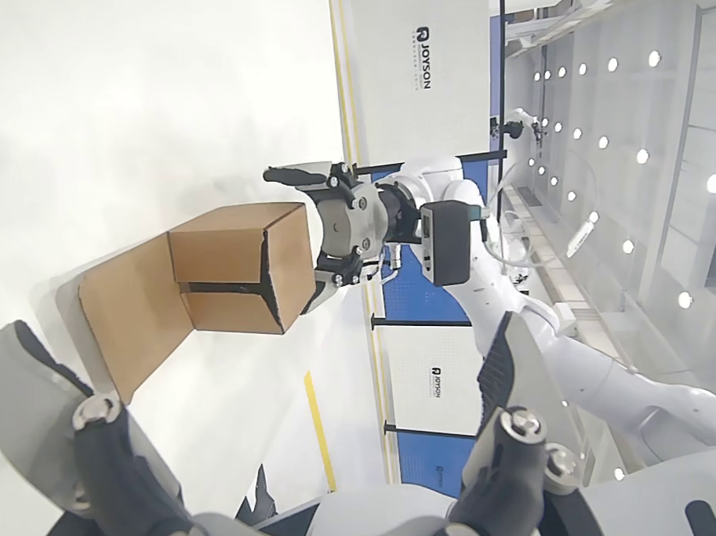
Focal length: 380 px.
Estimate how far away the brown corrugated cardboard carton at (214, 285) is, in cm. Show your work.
Actual size: about 16.4 cm
Edges: (95, 338), (309, 244)
Apparent size = sqrt((309 - 95)^2 + (338 - 244)^2) = 234 px
Distance from the camera = focal length * actual size / apparent size = 380 * 16.4 / 234 = 26.6 cm
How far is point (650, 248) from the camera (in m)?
5.03
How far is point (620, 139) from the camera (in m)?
5.24
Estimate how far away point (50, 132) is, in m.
0.18
